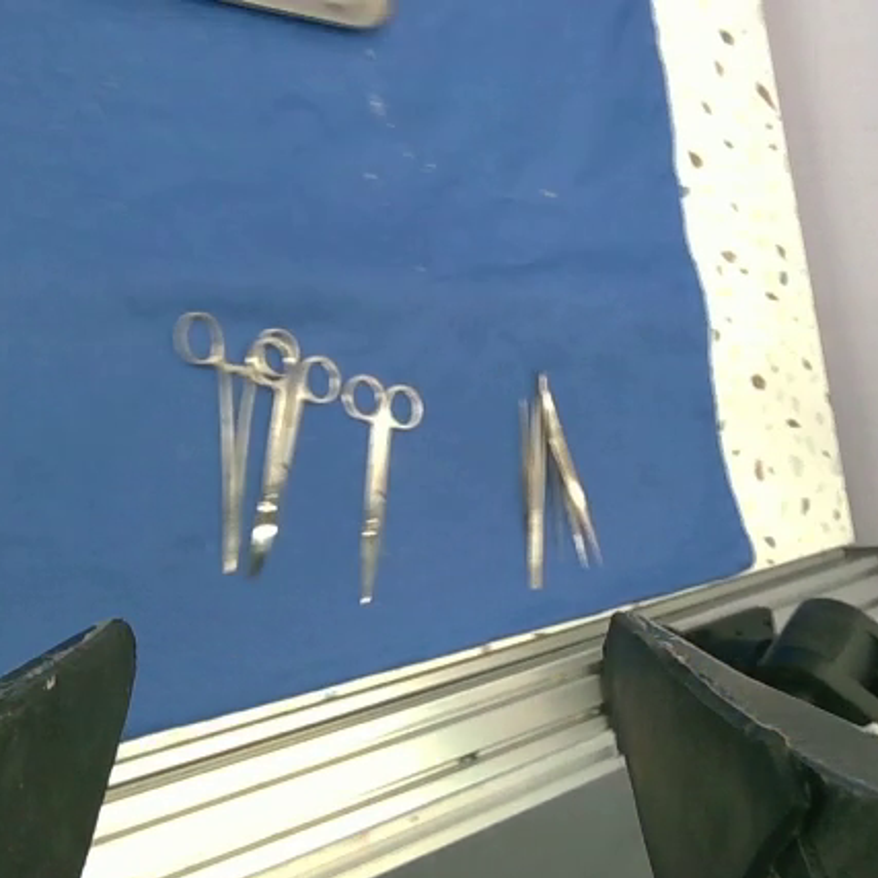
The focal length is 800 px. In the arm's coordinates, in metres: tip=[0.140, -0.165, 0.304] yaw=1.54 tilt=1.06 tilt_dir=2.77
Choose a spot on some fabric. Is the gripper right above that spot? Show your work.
Fabric: at (436, 194)
Going straight down, the gripper lands at: (94, 613)
Offset right in the picture ≈ 0.201 m
Offset up in the picture ≈ 0.273 m
Picture right, in the arm's axes = (cos(yaw), sin(yaw)) = (cos(1.54), sin(1.54)) = (0.031, 1.000)
Picture up, in the arm's axes = (-sin(yaw), cos(yaw)) = (-1.000, 0.031)
Move = offset right × picture right + offset up × picture up = 0.201 × (0.031, 1.000) + 0.273 × (-1.000, 0.031) = (-0.267, 0.209) m
Target = tip + move = (0.140, -0.165) + (-0.267, 0.209) = (-0.127, 0.044) m
Length of the move = √((-0.267)² + 0.209²) = 0.339 m
Lined up (within 0.02 m)? 0.339 ≥ 0.02, so no
